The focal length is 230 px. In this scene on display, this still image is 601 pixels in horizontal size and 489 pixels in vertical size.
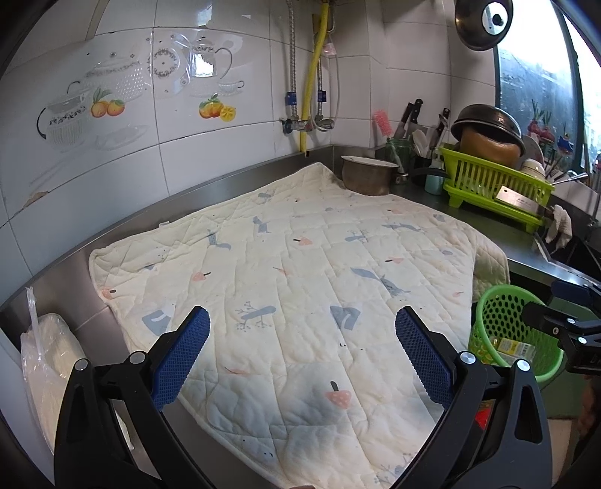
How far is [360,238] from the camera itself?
0.452 meters

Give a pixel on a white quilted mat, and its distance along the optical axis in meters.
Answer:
(301, 271), 0.374 meters

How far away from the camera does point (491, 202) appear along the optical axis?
512 mm

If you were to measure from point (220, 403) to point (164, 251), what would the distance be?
0.289 meters

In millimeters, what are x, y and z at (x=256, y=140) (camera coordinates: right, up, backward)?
(-118, 261, -543)

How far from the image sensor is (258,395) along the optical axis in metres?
0.196

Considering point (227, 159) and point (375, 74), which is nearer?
point (227, 159)

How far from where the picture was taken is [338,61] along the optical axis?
24.84 inches

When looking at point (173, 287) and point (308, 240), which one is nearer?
point (173, 287)

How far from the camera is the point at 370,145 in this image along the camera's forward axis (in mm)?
766

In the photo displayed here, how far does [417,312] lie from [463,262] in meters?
0.180

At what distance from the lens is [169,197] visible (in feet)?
1.292

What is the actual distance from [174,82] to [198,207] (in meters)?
0.265

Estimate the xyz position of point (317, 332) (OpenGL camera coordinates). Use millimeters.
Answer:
(18, -109, -270)

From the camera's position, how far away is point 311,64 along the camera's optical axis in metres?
0.521

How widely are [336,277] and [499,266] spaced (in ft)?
1.342

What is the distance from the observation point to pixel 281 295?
328 mm

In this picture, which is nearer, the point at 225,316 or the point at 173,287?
the point at 225,316
